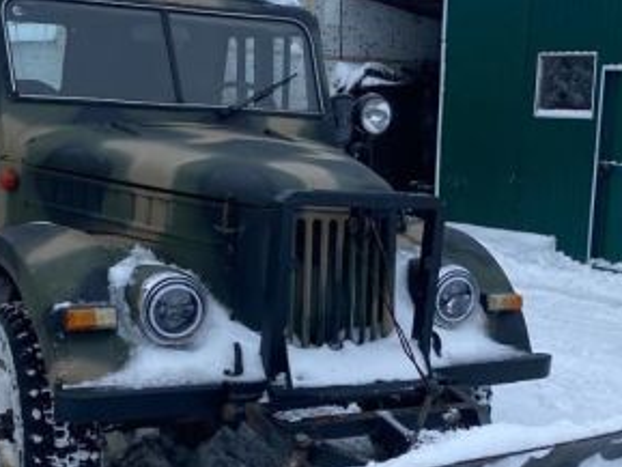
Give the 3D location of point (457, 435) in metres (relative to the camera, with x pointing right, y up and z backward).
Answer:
(0.43, -0.60, -3.20)

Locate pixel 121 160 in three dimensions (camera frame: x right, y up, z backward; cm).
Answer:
(-73, 28, -438)

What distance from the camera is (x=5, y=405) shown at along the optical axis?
4237mm

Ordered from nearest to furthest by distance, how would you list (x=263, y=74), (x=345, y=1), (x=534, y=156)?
(x=263, y=74) → (x=534, y=156) → (x=345, y=1)

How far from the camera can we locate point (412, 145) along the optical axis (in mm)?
16398

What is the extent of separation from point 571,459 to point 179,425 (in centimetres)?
157

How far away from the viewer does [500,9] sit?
42.7ft

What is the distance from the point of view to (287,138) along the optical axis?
5108 mm

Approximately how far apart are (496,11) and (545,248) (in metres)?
2.89

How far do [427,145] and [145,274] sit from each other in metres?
12.8

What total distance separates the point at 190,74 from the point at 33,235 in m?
1.22

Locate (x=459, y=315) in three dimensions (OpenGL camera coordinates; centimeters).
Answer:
(59, -32, -433)

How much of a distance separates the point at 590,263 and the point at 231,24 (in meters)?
7.35

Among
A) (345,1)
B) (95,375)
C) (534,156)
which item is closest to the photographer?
(95,375)

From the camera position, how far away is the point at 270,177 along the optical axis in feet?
12.7

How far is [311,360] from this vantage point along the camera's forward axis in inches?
150

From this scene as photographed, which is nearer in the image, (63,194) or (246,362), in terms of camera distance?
(246,362)

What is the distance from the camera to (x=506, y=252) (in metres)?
12.4

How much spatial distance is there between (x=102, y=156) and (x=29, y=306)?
0.76m

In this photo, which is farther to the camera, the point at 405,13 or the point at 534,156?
the point at 405,13

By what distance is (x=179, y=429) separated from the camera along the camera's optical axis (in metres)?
4.32

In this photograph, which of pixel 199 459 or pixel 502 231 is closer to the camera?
pixel 199 459

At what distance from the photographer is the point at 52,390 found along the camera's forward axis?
11.9ft
